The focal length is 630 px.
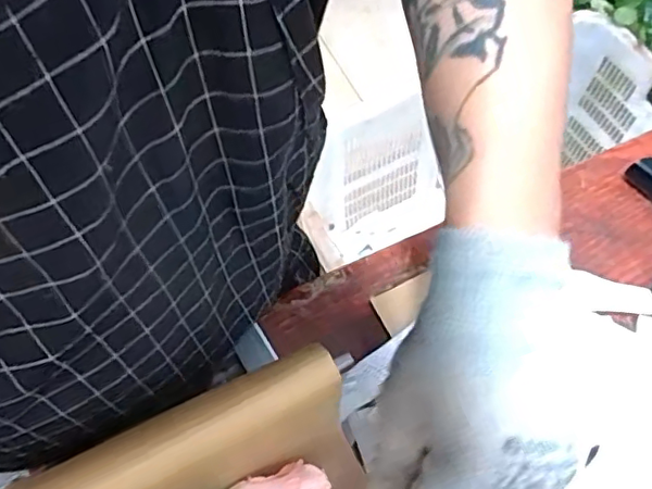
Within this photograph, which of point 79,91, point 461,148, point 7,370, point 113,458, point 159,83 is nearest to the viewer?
point 79,91

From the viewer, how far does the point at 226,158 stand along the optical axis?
0.224 meters

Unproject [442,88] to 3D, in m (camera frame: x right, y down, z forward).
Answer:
(0.051, -0.067, 0.284)

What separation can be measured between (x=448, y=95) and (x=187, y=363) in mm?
168

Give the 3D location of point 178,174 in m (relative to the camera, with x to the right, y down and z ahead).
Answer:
(-0.048, -0.022, 0.208)

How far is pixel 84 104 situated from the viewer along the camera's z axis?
0.157 metres

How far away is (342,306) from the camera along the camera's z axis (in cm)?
45.6

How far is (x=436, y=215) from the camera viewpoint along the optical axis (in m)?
1.378

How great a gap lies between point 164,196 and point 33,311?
0.055 meters

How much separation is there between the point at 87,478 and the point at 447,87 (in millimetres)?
217

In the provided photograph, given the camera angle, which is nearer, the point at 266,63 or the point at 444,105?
the point at 266,63

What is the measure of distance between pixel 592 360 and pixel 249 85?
0.337m

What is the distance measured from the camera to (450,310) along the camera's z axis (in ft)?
0.792

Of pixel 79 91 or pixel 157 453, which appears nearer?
pixel 79 91

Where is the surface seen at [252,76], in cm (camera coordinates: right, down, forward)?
(-2.2, -5.0, 19.4)

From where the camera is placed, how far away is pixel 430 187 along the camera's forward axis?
4.555 feet

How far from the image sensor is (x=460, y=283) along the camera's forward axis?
0.241m

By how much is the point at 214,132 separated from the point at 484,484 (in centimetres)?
15.3

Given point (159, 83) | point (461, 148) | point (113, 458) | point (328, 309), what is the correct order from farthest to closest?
point (328, 309)
point (461, 148)
point (113, 458)
point (159, 83)

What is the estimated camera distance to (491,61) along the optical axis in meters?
0.269

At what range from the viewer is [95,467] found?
0.758 feet

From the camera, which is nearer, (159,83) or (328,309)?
(159,83)
